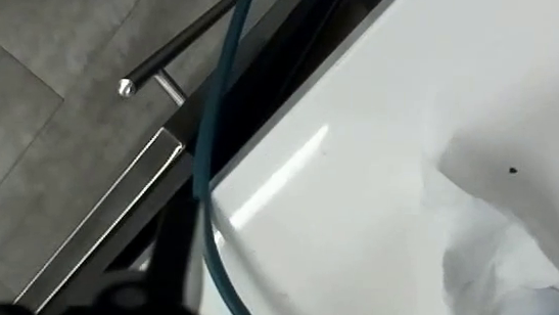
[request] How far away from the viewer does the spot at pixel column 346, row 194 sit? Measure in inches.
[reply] 15.1
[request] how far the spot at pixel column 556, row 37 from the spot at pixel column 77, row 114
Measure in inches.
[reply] 48.7
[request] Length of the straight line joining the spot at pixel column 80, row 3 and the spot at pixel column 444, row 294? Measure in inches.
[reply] 45.3
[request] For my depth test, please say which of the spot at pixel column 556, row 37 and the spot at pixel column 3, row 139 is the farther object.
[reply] spot at pixel column 3, row 139
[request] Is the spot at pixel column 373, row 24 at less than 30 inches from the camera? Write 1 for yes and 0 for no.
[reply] 1
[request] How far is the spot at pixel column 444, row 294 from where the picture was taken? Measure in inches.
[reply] 13.7
